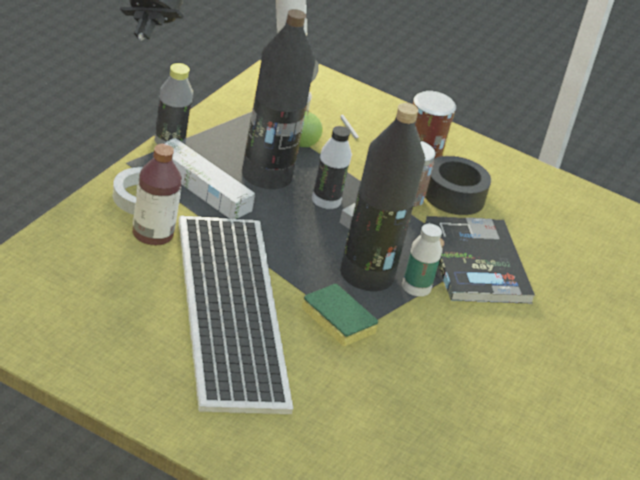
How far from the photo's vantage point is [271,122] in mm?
2425

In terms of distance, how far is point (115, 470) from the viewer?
2.996 meters

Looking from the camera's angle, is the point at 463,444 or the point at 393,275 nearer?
the point at 463,444

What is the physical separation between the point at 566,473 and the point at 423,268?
16.03 inches

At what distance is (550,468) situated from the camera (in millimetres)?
2080

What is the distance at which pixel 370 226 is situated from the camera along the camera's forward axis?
7.410ft

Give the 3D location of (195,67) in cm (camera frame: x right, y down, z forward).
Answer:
(-36.0, -49.9, 431.1)

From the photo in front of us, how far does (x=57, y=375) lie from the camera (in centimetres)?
205.6

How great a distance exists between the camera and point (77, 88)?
411.0 cm

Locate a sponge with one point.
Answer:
(339, 314)

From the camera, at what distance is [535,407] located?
2178mm

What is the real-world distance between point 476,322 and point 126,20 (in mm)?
2428

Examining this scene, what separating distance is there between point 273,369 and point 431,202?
0.562m

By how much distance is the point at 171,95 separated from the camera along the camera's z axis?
2.486 meters

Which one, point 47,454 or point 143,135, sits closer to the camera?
point 47,454

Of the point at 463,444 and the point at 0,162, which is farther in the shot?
the point at 0,162

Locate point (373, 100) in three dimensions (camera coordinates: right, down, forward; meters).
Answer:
(0.101, -0.262, 2.799)

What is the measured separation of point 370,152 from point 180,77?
1.409 feet
